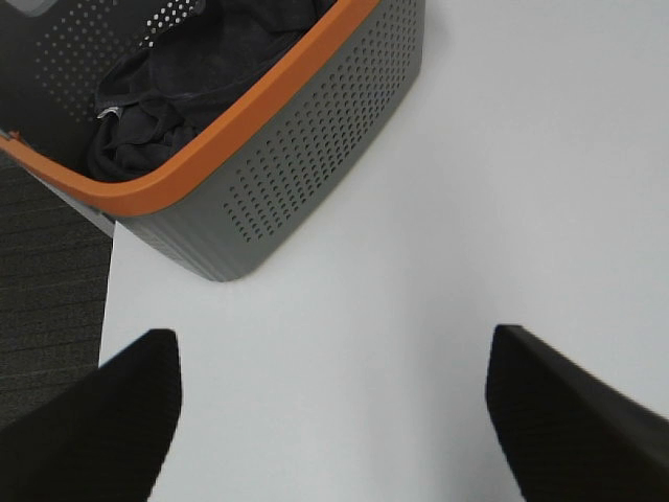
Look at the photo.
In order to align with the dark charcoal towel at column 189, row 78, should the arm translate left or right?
left
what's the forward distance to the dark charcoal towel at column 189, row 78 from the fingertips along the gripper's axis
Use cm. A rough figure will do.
41
